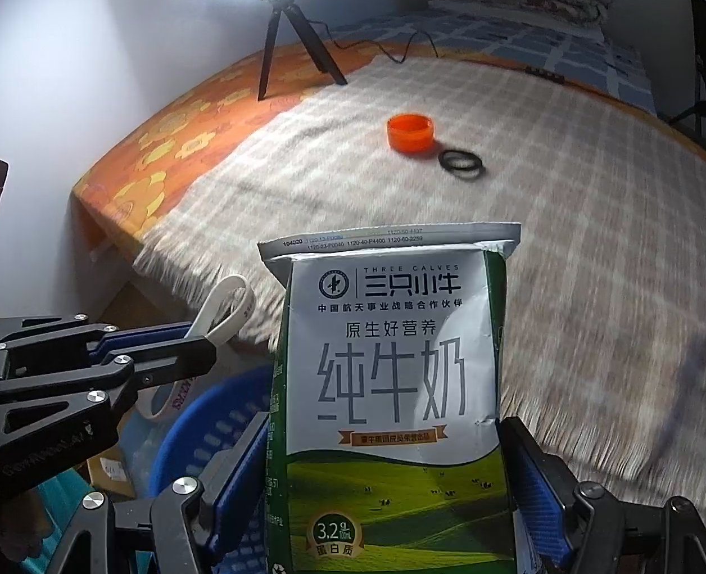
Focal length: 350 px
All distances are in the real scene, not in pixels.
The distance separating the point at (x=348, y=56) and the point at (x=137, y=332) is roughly 67 cm.
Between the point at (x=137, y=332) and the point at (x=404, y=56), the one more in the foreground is the point at (x=137, y=332).
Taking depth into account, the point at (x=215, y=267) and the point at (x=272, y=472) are 22 cm apart.
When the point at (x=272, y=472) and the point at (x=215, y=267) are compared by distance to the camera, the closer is the point at (x=272, y=472).
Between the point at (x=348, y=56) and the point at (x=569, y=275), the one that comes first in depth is the point at (x=569, y=275).
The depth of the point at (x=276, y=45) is 81 cm.
